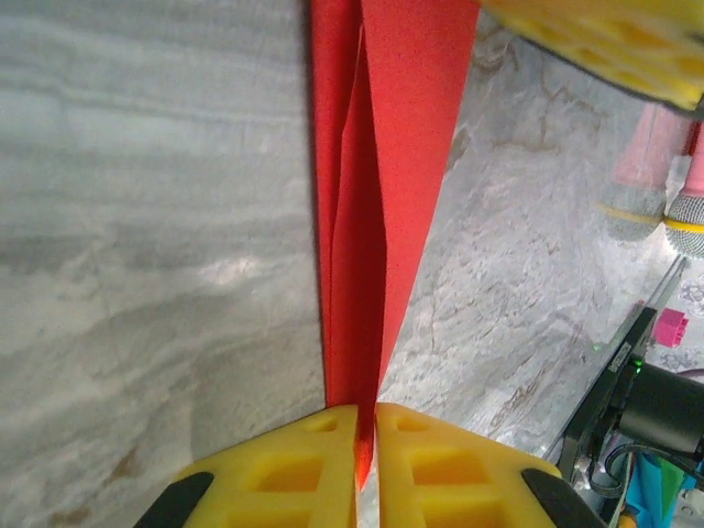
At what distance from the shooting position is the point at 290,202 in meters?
0.067

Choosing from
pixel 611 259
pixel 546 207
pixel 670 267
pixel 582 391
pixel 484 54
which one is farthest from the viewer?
pixel 670 267

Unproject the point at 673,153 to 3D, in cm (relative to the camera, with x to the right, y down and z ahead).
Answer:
(21.7, -7.6, 29.2)

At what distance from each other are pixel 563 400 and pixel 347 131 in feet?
0.810

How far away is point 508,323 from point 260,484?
0.353ft

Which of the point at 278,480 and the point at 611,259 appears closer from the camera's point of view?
the point at 278,480

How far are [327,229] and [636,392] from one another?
35.3 centimetres

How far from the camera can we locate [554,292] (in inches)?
7.04

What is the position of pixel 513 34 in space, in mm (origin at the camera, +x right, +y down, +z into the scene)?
(36, -54, 100)

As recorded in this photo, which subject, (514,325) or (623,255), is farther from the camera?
(623,255)

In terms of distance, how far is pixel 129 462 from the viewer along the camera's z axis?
0.193ft

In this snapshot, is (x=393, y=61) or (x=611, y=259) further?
(x=611, y=259)

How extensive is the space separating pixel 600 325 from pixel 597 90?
0.168m

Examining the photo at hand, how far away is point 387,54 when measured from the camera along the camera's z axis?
69 mm

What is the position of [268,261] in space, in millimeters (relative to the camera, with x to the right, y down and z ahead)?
(-14, -1, 67)

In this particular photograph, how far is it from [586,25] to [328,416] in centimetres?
8.0

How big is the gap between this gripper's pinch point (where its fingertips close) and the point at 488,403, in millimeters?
82

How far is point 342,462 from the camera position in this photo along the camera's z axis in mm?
66

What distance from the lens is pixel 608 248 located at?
0.228 metres

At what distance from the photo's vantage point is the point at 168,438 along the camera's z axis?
0.204 feet

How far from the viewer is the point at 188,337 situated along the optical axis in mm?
60

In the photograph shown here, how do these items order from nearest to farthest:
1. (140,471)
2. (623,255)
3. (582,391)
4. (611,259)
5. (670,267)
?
1. (140,471)
2. (611,259)
3. (623,255)
4. (582,391)
5. (670,267)

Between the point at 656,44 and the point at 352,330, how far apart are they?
0.066 m

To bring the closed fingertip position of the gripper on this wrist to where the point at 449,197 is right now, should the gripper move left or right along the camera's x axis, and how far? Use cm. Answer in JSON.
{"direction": "right", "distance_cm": 2.0}

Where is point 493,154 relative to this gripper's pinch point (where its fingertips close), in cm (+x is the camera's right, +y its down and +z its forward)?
(3.3, -6.3, 1.6)

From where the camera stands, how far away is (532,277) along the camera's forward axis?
0.155m

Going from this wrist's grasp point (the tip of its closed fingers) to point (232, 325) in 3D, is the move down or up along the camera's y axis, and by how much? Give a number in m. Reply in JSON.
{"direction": "up", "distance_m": 0.026}
